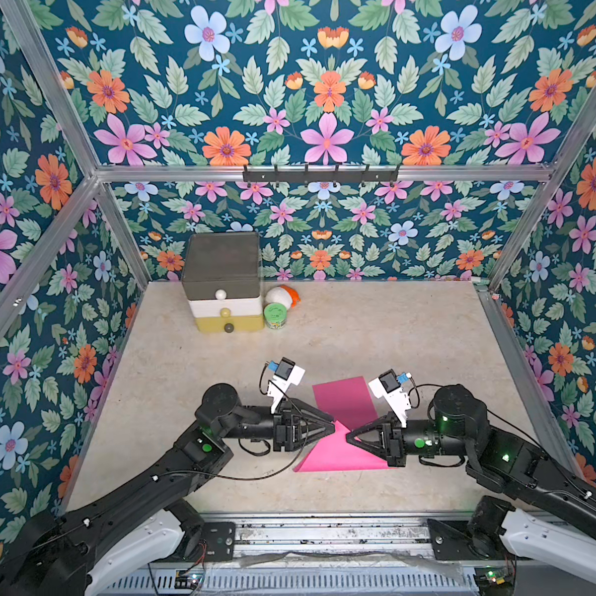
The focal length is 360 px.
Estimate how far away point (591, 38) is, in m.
0.74
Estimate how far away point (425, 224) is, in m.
1.10
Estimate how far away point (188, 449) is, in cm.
58.5
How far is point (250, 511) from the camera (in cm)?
80.1
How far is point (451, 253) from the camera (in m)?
1.18
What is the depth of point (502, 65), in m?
0.78
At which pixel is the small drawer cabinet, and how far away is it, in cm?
(221, 283), 94.5 cm
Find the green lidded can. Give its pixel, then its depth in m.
(275, 315), 1.070 m
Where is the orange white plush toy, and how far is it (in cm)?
(279, 293), 111.3 cm
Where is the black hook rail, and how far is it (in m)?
(307, 177), 0.948 m
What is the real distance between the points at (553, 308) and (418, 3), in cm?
78.9
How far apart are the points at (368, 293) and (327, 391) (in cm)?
39.4
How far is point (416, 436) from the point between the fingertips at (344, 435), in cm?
12.5
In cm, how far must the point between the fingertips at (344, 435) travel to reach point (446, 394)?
19.6
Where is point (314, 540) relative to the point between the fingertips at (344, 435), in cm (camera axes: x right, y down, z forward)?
-5.0, 25.9, 11.8
